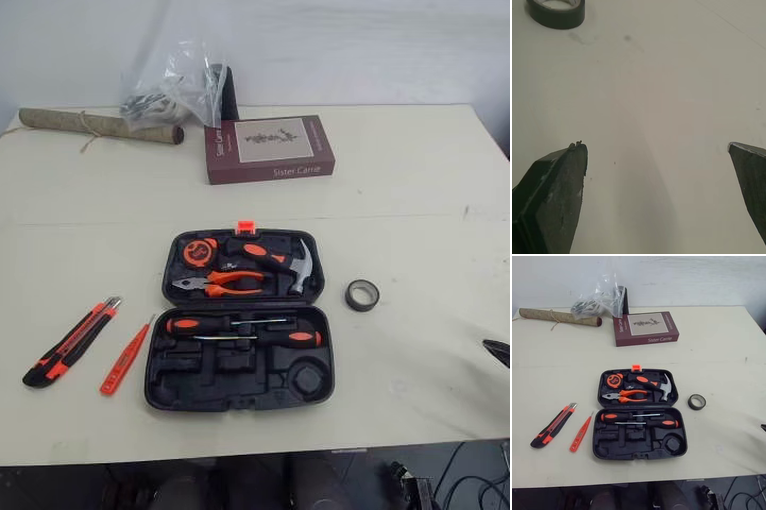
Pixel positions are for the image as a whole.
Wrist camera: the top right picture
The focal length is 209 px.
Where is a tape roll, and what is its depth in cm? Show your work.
Location: (557, 12)
Edge pixels: (530, 14), (584, 14)
Size in pixels = 584 − 530 = 54 px
Actual size ≈ 4.9 cm
Depth = focal length × actual size / size in pixels = 209 × 4.9 / 54 = 19.0 cm
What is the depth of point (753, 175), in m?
0.080
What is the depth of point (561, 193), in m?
0.067
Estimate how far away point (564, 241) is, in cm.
6.7
